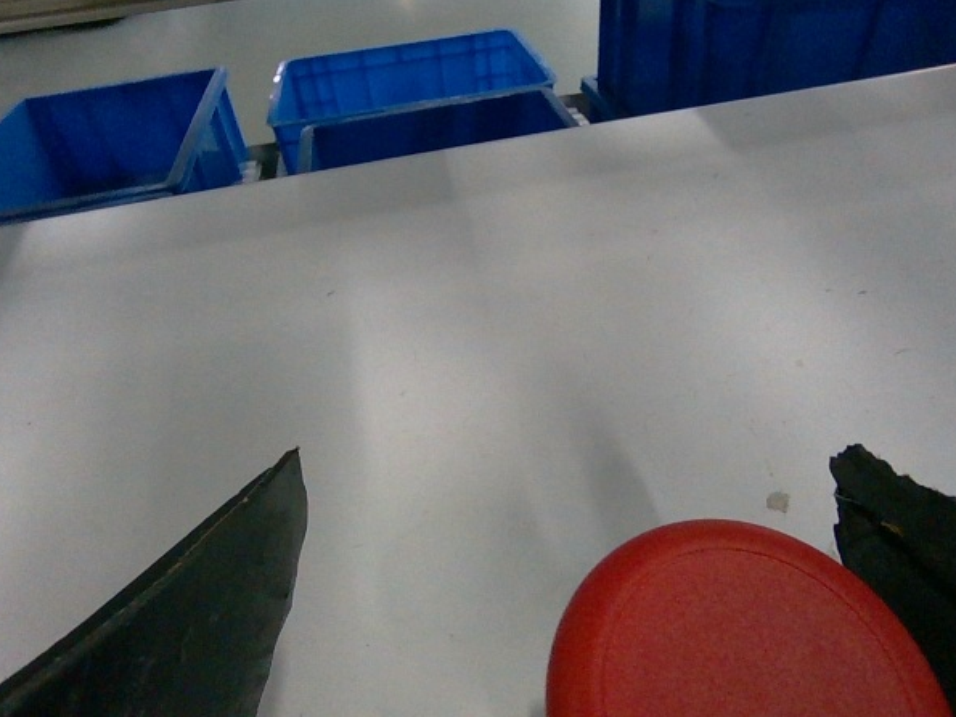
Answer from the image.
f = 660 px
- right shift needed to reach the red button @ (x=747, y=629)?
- Yes
